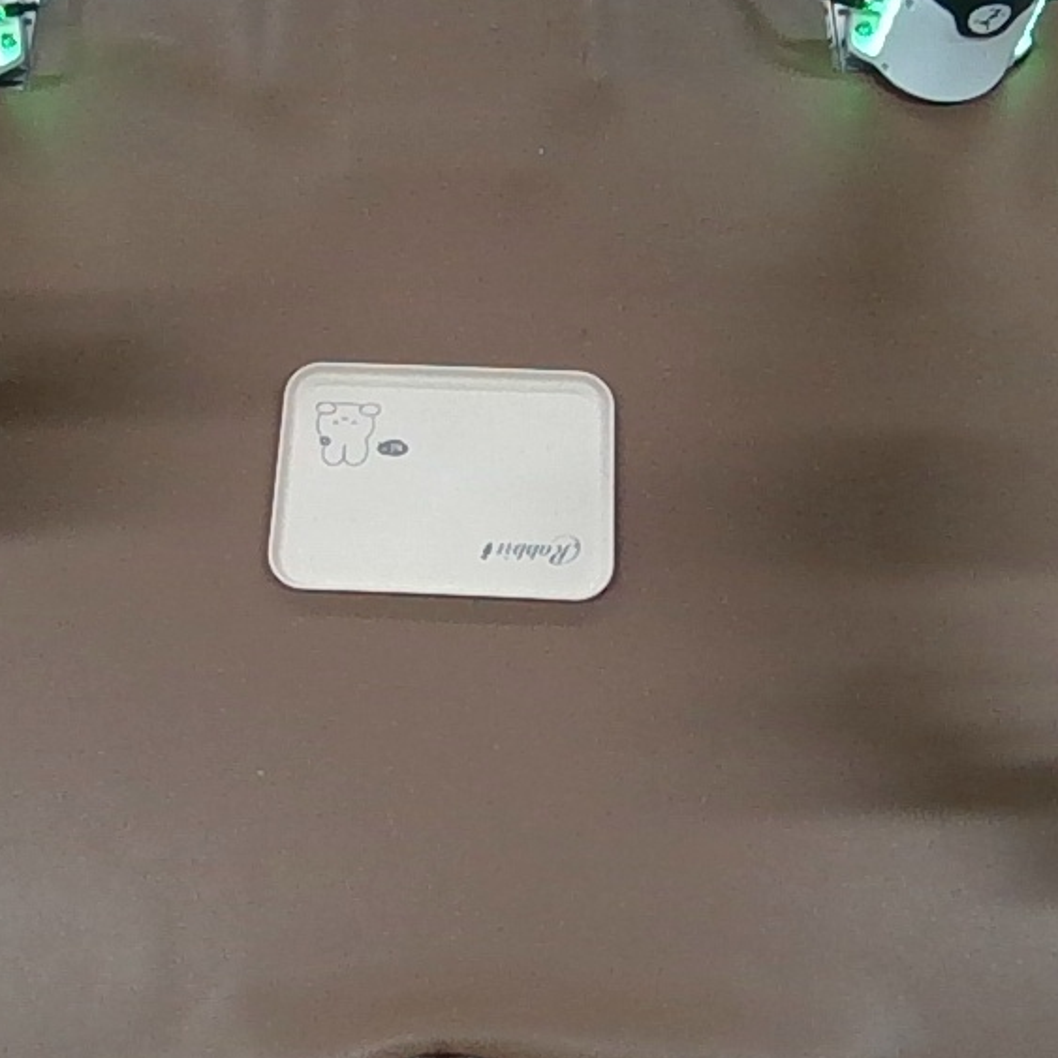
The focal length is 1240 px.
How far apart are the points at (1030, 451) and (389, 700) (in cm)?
62.4
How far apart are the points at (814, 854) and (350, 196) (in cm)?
74.0
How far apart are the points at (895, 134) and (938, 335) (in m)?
0.231
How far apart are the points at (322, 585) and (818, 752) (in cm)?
44.6
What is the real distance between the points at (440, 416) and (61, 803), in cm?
47.3
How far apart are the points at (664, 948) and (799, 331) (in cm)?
57.5
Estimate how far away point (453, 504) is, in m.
1.124
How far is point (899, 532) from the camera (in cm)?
110.7
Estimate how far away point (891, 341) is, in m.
1.170
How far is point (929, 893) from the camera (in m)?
0.996
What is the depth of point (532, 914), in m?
1.001
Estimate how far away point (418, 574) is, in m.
1.097
